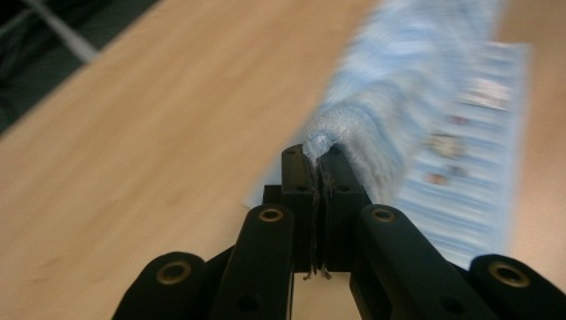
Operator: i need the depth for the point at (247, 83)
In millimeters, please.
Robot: 324
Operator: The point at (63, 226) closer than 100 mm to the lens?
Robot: no
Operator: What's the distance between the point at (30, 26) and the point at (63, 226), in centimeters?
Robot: 168.2
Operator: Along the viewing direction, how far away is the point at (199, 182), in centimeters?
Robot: 28.4
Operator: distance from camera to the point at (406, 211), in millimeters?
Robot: 235
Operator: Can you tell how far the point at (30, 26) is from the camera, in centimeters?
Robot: 141.5
